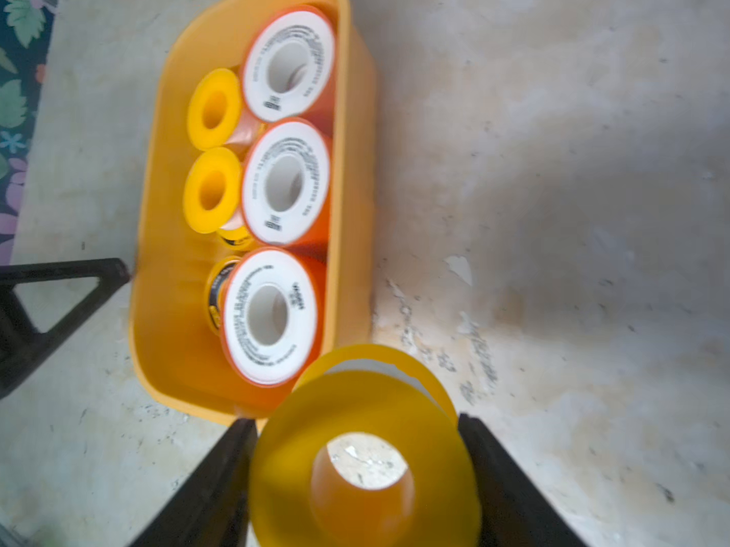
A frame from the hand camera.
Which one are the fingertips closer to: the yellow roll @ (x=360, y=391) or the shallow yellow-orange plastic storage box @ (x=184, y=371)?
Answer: yellow roll
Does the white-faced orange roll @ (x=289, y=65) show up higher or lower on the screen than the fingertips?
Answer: higher
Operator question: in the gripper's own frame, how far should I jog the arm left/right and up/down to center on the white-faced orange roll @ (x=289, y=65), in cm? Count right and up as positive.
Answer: [-3.7, 8.4]
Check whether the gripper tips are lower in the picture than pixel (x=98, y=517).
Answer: no
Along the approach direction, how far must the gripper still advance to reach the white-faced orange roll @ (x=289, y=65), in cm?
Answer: 18.3
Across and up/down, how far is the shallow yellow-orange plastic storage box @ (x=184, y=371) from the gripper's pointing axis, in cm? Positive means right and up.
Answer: [-10.4, -8.1]
